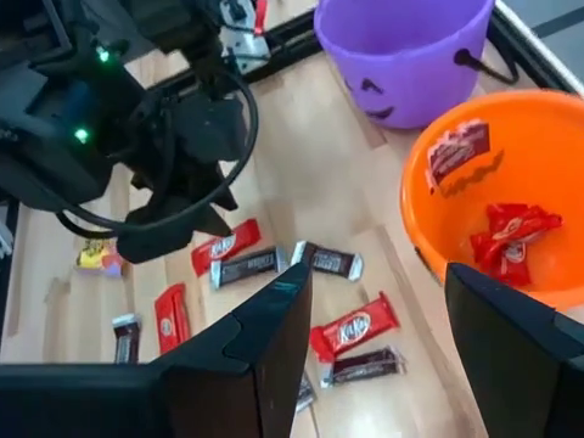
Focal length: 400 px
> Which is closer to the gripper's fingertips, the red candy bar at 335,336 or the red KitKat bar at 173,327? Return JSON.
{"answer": "red candy bar"}
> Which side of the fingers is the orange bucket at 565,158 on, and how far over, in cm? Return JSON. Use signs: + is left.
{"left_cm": -16.2}
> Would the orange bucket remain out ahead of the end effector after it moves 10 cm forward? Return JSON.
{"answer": true}
